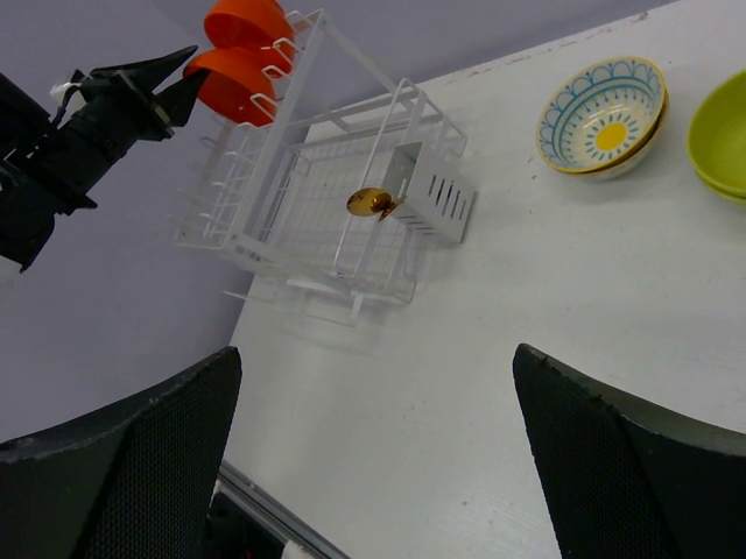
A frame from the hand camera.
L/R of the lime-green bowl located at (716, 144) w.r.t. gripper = right
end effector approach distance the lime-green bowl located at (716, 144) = 25.0 cm
